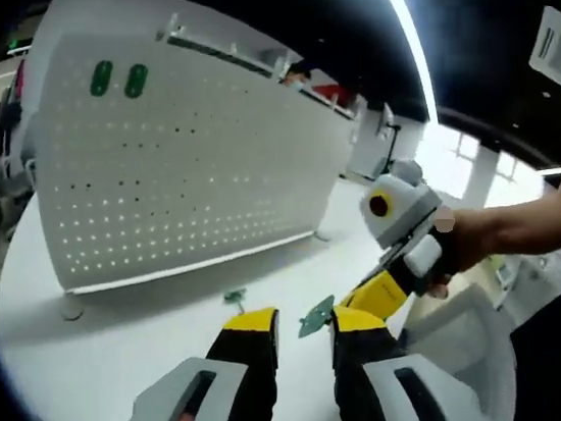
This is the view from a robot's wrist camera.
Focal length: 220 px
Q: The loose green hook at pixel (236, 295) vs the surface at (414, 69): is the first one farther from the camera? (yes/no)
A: no
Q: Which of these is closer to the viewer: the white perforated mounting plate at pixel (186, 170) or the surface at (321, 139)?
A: white perforated mounting plate at pixel (186, 170)
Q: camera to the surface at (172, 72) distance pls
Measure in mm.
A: 223
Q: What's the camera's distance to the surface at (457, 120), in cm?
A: 345.1
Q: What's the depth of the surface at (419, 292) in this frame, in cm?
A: 13.0
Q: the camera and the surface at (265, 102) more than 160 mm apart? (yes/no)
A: yes
